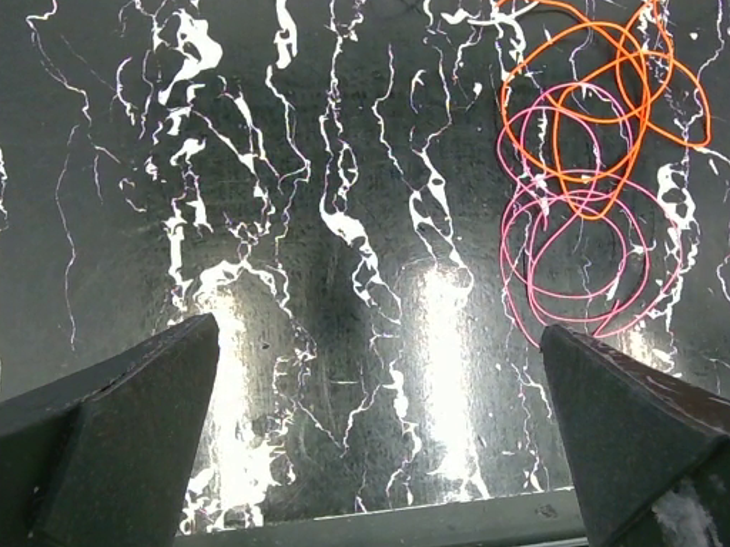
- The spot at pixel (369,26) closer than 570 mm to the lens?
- Yep.
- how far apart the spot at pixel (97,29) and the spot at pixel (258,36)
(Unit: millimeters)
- ~94 mm.
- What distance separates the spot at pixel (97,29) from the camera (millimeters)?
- ~332 mm.
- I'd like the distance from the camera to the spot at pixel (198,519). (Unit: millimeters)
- ~332 mm.
